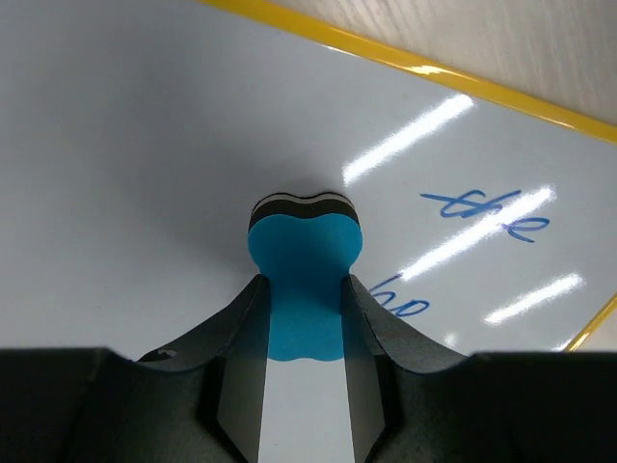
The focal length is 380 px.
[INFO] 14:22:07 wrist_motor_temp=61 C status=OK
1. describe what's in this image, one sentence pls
A dark two-fingered gripper is holding or closing around a blue eraser over a whiteboard with yellow edging and some blue marker scribbles.
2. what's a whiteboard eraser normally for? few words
Wiping off dry-erase marker.
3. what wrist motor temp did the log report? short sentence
The log reported a wrist motor temperature of 61 C.
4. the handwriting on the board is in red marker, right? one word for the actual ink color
Blue.
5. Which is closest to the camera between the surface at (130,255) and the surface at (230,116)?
surface at (230,116)
